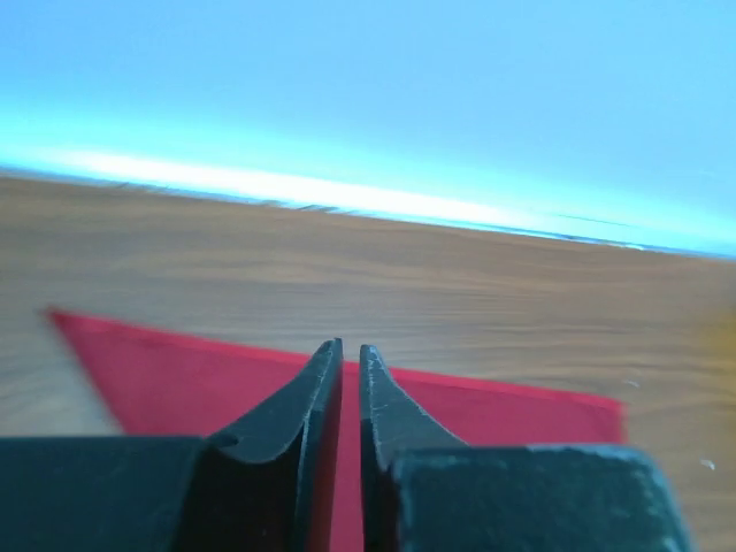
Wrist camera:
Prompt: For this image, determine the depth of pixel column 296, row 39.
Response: About 10.0 inches.

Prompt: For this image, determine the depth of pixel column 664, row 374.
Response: About 17.7 inches.

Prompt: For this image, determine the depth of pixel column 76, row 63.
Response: About 10.3 inches.

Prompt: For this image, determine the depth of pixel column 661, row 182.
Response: About 16.6 inches.

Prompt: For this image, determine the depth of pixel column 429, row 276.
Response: About 15.3 inches.

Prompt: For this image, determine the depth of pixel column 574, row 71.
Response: About 11.3 inches.

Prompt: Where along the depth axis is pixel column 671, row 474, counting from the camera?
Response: About 16.2 inches.

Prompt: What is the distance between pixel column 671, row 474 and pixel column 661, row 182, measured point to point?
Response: About 10.8 inches.

